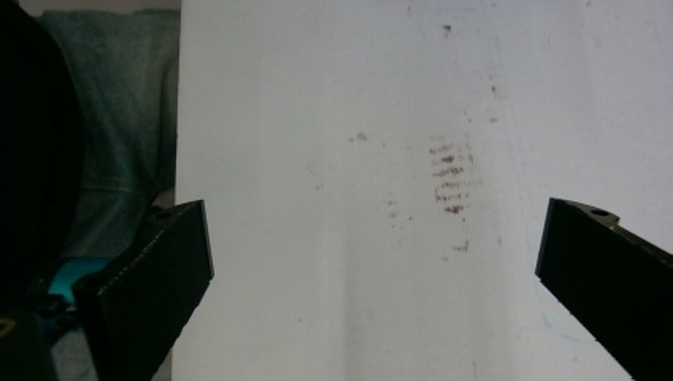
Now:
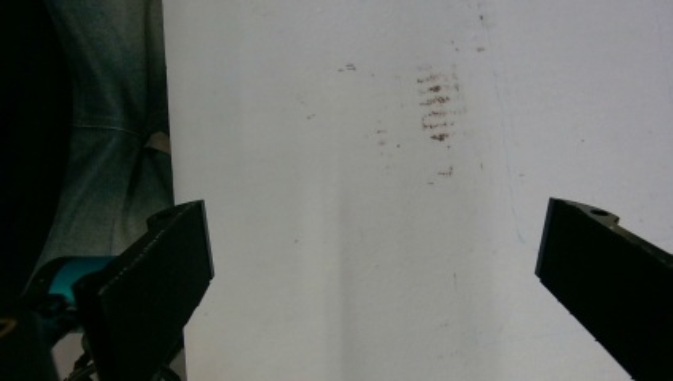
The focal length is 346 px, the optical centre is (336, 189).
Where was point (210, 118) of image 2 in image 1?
[216, 186]
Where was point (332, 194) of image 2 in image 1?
[340, 269]
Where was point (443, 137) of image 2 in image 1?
[458, 209]
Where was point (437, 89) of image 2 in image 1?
[450, 160]
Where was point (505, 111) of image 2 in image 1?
[522, 183]
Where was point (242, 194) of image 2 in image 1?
[244, 267]
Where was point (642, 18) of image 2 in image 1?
[657, 91]
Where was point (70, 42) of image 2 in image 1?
[88, 106]
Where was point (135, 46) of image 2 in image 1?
[150, 110]
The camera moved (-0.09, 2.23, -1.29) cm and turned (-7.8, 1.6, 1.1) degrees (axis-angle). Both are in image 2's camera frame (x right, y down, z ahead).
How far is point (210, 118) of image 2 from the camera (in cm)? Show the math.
Match in image 1: (216, 186)
Lens distortion: small
Without the rotation = (216, 186) rotated by (7.8, -1.6, -1.1) degrees = (203, 141)
Shift in y = 141 - 118 = 23 px
Pixels from centre = 141 - 189 = -48 px
Depth = (focal length · move down - pixels from centre · move ahead) / shift = (346 · 2.23 - (-48) · (-1.29)) / 23 = (771.58 - 61.92) / 23 = 709.66 / 23 = 30.9 cm
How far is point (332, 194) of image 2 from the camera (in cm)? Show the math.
Match in image 1: (340, 269)
Lens distortion: small
Without the rotation = (340, 269) rotated by (7.8, -1.6, -1.1) degrees = (331, 221)
Shift in y = 221 - 194 = 27 px
Pixels from centre = 221 - 189 = 32 px
Depth = (focal length · move down - pixels from centre · move ahead) / shift = (346 · 2.23 - 32 · (-1.29)) / 27 = (771.58 - (-41.28)) / 27 = 812.86 / 27 = 30.1 cm
